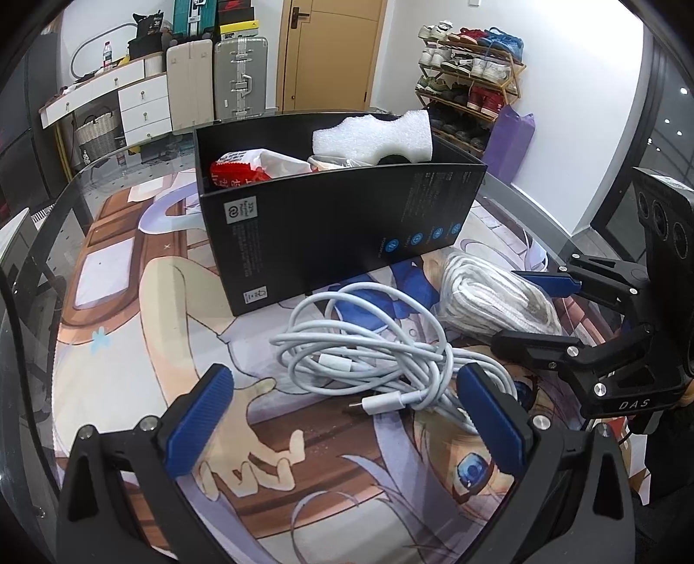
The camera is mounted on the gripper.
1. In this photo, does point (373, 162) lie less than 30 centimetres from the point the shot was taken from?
yes
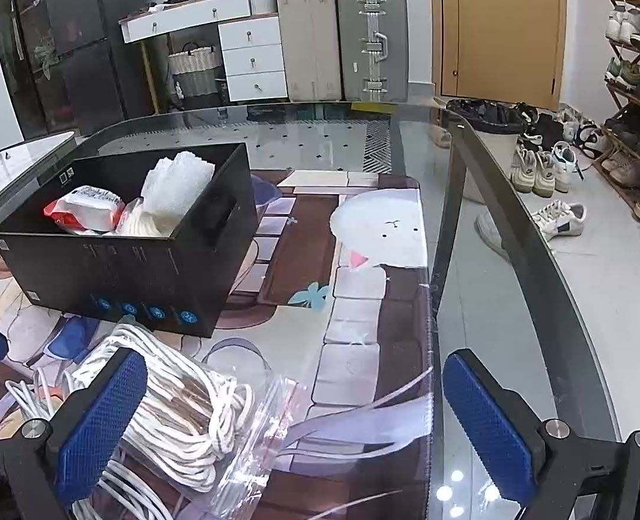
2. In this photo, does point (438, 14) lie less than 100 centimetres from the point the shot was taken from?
no
